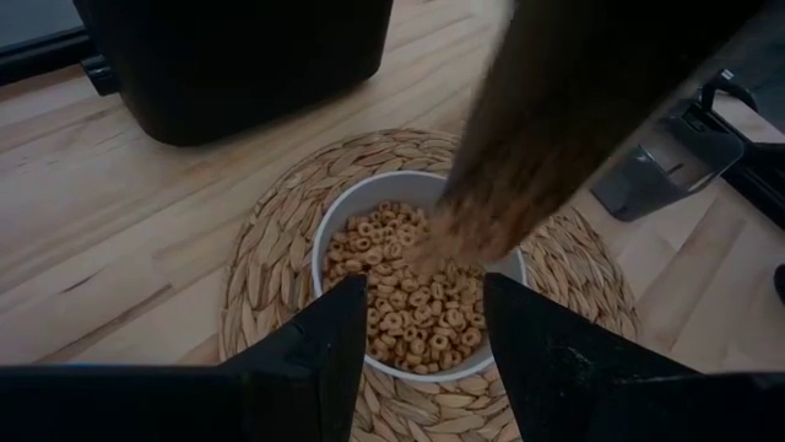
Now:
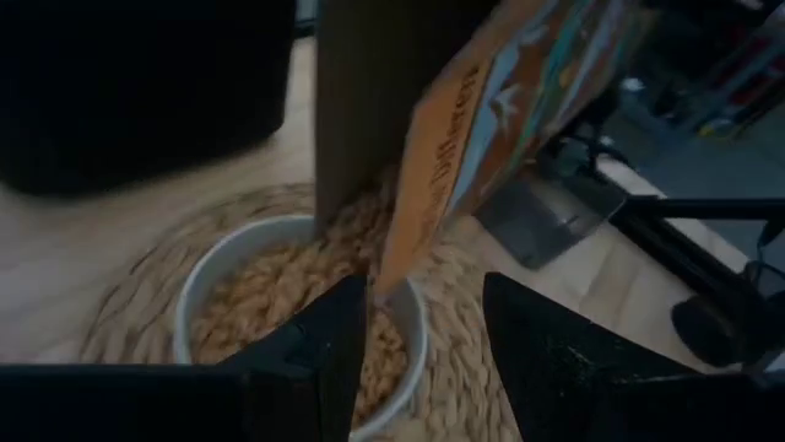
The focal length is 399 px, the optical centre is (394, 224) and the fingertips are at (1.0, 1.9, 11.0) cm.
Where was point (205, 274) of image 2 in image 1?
[328, 229]
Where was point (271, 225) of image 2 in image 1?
[378, 182]
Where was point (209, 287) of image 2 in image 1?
[330, 237]
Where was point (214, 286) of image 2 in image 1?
[333, 235]
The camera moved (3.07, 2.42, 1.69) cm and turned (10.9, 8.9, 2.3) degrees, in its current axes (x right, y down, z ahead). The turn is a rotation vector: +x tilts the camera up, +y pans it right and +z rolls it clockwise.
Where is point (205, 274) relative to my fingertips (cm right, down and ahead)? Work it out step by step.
Match in image 1: (328, 229)
Lens distortion: small
Without the rotation = (328, 229) rotated by (-10.9, -8.9, -2.3) degrees = (262, 312)
Parallax in x = 262 - 205 = 57 px
Pixels from centre = 262 - 394 = -132 px
Depth = (focal length × move right - pixels from centre × move ahead) / parallax = (399 × 3.07 - (-132) × 1.69) / 57 = (1224.93 - (-223.08)) / 57 = 1448.01 / 57 = 25.4 cm
Right of the camera = (x - centre x) × depth / focal length = (205 - 394) × 25.4 / 399 = -12.0 cm
Down from the camera = (y - centre y) × depth / focal length = (274 - 224) × 25.4 / 399 = 3.2 cm
Offset = (right, down, depth) - fingertips = (-12.0, 3.2, 25.4) - (1.0, 1.9, 11.0) = (-13.0, 1.3, 14.4) cm
Would the fingertips close on that exact spot? no
